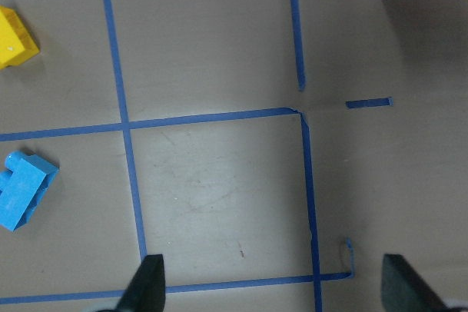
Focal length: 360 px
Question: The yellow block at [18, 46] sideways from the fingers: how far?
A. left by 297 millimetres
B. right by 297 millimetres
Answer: A

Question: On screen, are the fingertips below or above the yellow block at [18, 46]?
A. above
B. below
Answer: B

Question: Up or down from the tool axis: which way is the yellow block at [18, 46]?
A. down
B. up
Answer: B

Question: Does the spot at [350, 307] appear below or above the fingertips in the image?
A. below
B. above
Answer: A

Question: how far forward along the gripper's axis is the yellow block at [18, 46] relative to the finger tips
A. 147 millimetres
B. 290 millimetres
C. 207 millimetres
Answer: B

